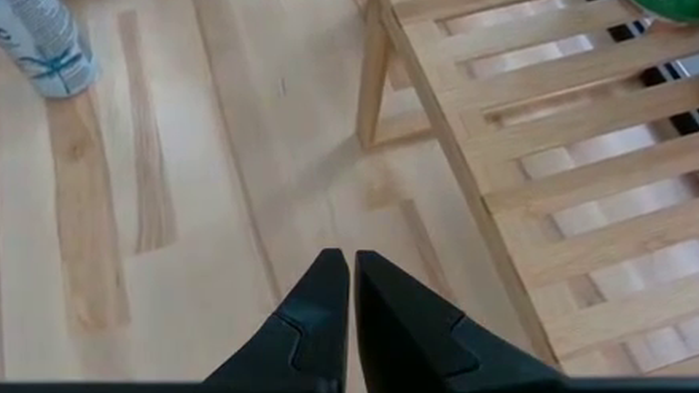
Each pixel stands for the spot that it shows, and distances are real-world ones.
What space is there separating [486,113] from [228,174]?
22.7 cm

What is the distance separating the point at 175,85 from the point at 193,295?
0.183 m

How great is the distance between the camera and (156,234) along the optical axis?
37.5cm

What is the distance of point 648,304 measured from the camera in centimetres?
20.2

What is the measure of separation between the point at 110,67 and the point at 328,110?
7.67 inches

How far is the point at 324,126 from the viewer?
16.56 inches

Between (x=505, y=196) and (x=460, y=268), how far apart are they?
0.170 meters

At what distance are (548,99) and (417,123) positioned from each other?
0.178 metres

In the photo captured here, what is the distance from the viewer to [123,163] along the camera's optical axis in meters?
0.397

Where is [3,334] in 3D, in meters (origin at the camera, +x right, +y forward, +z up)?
(-0.238, 0.339, -0.096)

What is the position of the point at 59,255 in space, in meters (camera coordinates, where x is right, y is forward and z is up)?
(-0.213, 0.364, -0.043)

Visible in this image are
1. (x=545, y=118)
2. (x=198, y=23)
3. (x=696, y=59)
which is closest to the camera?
(x=545, y=118)

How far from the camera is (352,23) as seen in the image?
0.466m

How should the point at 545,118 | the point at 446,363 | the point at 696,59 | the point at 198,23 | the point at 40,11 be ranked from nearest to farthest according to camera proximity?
the point at 446,363 → the point at 545,118 → the point at 696,59 → the point at 40,11 → the point at 198,23

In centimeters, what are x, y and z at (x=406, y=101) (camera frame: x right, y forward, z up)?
(4.7, 43.5, 8.0)

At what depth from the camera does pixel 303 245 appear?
37.9cm

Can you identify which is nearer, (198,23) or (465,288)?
(465,288)

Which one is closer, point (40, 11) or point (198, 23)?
point (40, 11)

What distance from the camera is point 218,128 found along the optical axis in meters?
0.414

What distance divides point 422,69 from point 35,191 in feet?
1.033

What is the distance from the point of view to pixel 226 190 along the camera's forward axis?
15.46 inches

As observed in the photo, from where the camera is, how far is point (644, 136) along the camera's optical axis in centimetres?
42.0
